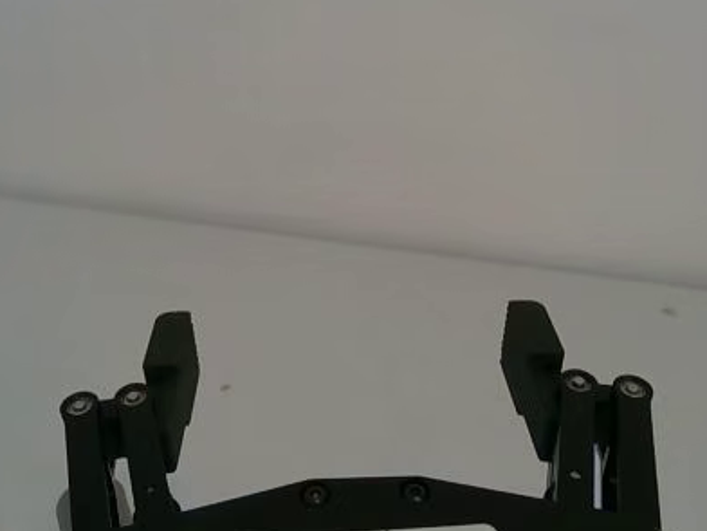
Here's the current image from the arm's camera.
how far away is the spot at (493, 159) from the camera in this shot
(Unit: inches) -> 16 inches.
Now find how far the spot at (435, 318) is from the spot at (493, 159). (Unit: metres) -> Around 0.10 metres.
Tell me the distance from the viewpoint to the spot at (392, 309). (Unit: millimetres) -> The camera is 400 millimetres from the spot at (392, 309).
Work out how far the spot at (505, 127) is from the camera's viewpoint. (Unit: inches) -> Looks like 16 inches.
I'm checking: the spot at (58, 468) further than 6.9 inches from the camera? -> yes
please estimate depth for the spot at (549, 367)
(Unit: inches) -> Estimated at 6 inches.
